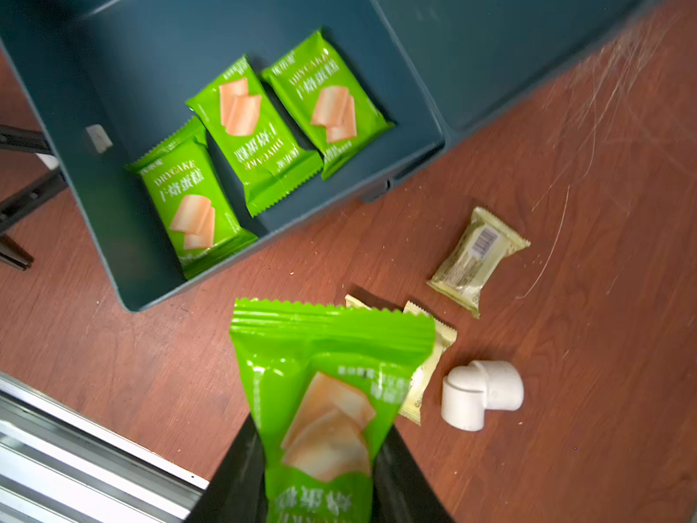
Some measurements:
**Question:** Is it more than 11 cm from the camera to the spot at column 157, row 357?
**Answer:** yes

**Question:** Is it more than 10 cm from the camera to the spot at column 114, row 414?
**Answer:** yes

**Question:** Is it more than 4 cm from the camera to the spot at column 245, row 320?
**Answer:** yes

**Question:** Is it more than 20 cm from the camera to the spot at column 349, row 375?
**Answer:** no

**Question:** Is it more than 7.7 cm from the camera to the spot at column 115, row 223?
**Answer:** yes

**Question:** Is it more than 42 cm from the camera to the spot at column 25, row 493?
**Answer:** no

